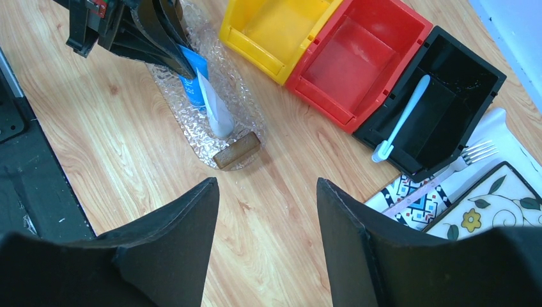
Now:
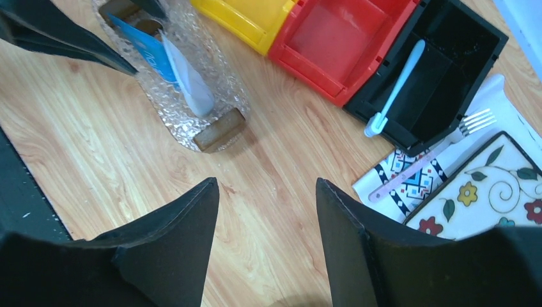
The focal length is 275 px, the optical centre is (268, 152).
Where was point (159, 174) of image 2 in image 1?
[181, 189]
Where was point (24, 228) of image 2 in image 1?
[59, 232]
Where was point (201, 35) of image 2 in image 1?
[225, 65]
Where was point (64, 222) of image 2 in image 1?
[94, 229]
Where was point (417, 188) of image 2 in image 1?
[422, 212]
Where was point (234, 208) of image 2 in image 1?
[249, 224]
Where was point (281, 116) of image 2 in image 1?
[295, 140]
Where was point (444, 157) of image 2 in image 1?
[448, 184]
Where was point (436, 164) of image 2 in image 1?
[441, 190]
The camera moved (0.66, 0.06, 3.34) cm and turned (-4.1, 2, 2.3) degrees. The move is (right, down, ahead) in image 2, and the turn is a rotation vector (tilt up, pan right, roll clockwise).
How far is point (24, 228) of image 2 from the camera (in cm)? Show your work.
Same point in image 1: (59, 232)
Lens distortion: small
With the camera's turn undone = (59, 232) rotated by (4.1, -2, -2.3) degrees = (51, 221)
Disparity in x = 51 - 24 = 27 px
Pixels from centre = 51 - 268 = -217 px
Depth = (focal length * move right - pixels from centre * move ahead) / disparity = (275 * 0.66 - (-217) * 3.34) / 27 = (181.5 - (-724.78)) / 27 = 906.28 / 27 = 33.6 cm
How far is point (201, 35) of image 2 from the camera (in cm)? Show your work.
Same point in image 1: (225, 65)
Lens distortion: small
With the camera's turn undone = (225, 65) rotated by (4.1, -2, -2.3) degrees = (210, 44)
Disparity in x = 210 - 201 = 9 px, too small to triangulate
Estimated depth ~ 37.9 cm
